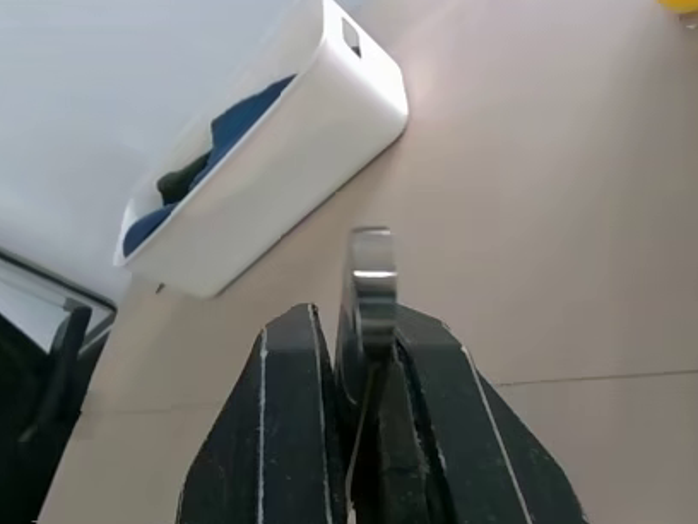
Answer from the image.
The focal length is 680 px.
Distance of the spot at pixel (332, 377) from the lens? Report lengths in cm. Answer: about 7.7cm
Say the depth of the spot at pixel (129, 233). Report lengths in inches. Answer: about 20.1in
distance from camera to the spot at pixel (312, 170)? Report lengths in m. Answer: about 0.468m
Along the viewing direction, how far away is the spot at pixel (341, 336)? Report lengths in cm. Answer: about 7.6cm
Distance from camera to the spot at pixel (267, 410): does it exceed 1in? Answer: yes
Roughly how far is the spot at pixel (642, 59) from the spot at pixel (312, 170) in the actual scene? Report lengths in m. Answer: about 0.216m
